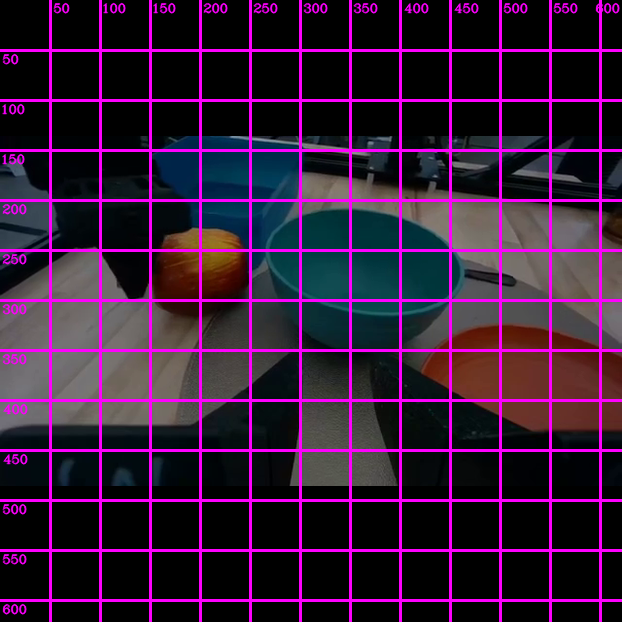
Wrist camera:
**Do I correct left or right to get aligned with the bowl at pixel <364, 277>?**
Aligning the TCP with the bowl at pixel <364, 277> requires a shift to the right.

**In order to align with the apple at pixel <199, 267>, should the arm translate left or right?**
To grasp the apple at pixel <199, 267>, the jaws have to slide left.

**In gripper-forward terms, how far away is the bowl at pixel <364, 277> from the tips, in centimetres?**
Only counting the approach direction, the bowl at pixel <364, 277> is forward of the fingertip plane by 20.1 cm.

